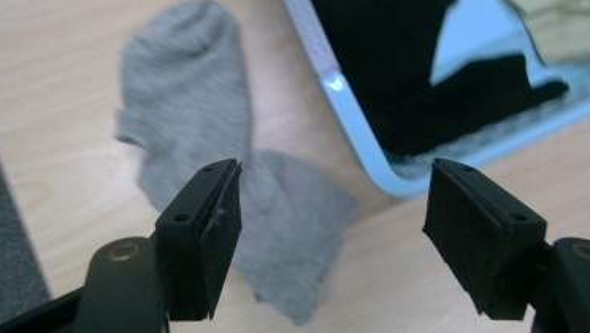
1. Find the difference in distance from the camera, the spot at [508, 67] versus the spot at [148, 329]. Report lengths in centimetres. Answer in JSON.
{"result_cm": 18}
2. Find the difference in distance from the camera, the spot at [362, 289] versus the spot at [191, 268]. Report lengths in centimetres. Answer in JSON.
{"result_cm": 17}
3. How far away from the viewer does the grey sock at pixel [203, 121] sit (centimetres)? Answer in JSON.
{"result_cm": 23}
